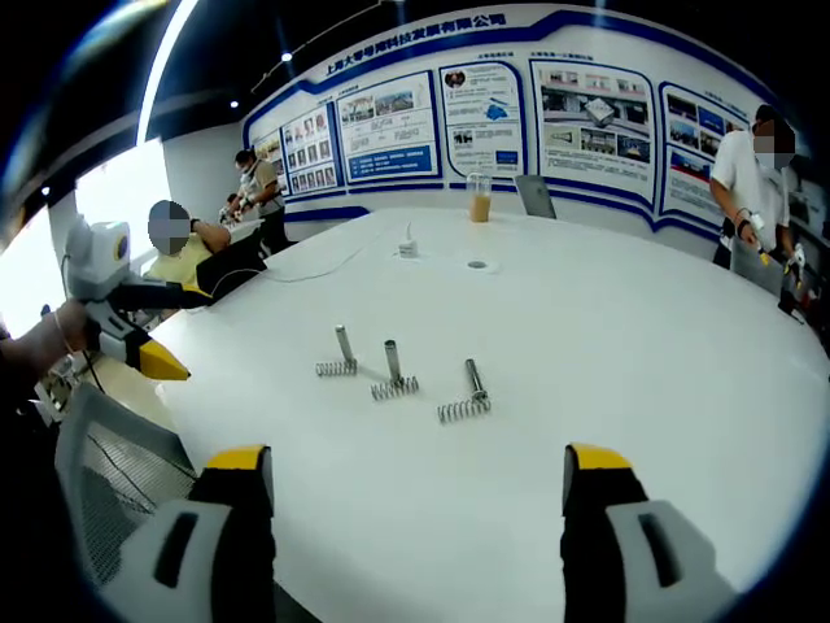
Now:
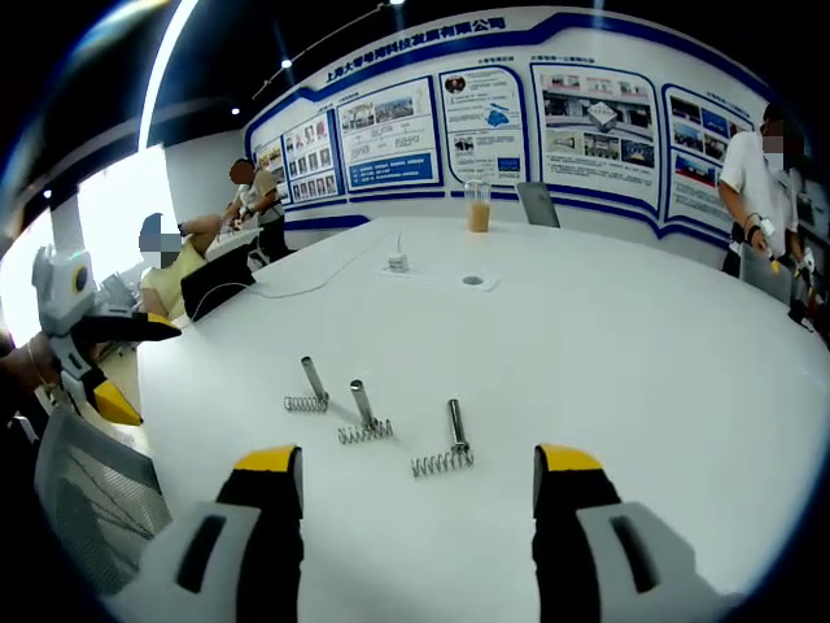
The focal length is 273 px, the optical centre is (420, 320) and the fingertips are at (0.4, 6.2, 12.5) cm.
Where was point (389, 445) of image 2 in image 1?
[415, 398]
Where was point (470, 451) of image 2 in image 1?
[487, 398]
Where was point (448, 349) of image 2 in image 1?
[460, 321]
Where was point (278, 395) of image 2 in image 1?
[310, 363]
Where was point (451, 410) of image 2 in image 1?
[468, 368]
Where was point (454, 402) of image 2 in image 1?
[470, 362]
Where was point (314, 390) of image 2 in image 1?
[344, 356]
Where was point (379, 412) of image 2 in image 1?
[405, 371]
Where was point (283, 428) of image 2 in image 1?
[316, 392]
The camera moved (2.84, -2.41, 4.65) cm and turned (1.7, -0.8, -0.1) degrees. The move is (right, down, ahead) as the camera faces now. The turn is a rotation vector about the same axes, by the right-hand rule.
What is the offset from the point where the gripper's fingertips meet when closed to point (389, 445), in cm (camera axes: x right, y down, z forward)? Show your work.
Same point in image 1: (415, 398)
Lens distortion: too large to triangulate
Depth: about 23.3 cm
Right of the camera: about -2.8 cm
Down from the camera: about 11.6 cm
Offset = (right, down, depth) - fingertips = (-2.8, 11.6, 23.3) - (0.4, 6.2, 12.5) = (-3.2, 5.4, 10.8) cm
Between the fingers? no
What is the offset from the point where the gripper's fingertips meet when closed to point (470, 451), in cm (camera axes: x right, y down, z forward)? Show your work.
Same point in image 1: (487, 398)
Lens distortion: too large to triangulate
Depth: about 21.3 cm
Right of the camera: about 4.3 cm
Down from the camera: about 11.2 cm
Offset = (right, down, depth) - fingertips = (4.3, 11.2, 21.3) - (0.4, 6.2, 12.5) = (3.9, 5.0, 8.8) cm
Between the fingers? no
